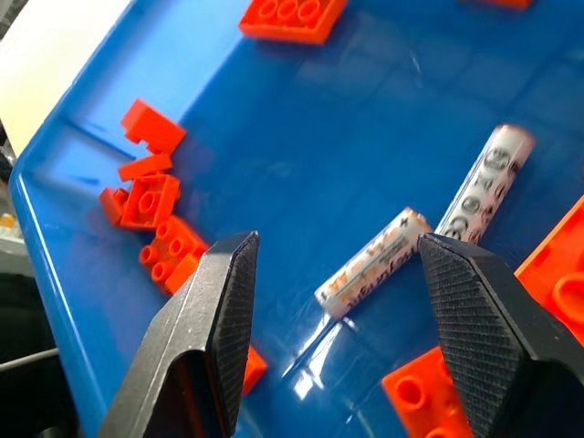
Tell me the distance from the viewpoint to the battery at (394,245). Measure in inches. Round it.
5 inches
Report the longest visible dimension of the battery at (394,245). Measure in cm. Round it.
5 centimeters
